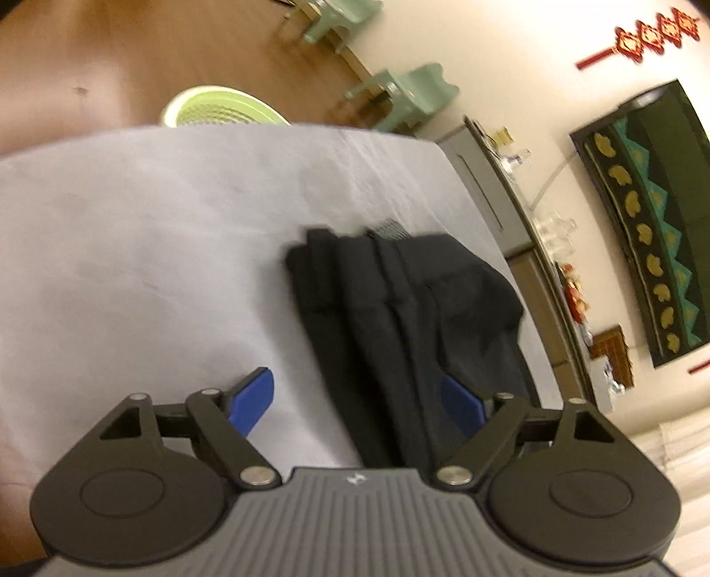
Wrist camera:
- the spot at pixel 420,117 distance from viewpoint (metres): 1.52
- distance camera to the spot at pixel 530,106 (metres): 1.36
- the spot at pixel 133,212 depth (from camera) (metres): 0.13
- which farther the spot at pixel 475,141 vs the spot at pixel 251,149: spot at pixel 475,141
- the spot at pixel 623,236 range from camera (metres): 1.29
